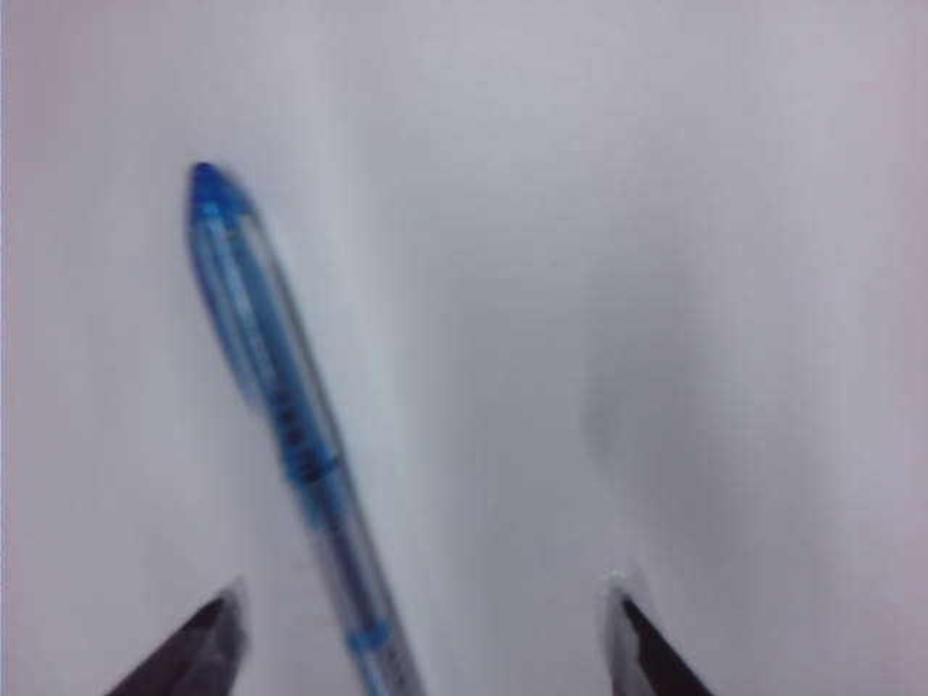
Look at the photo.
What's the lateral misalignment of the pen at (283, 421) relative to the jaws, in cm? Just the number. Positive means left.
+3.2
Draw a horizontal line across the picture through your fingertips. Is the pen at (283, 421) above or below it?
above
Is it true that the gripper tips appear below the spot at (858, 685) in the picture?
no
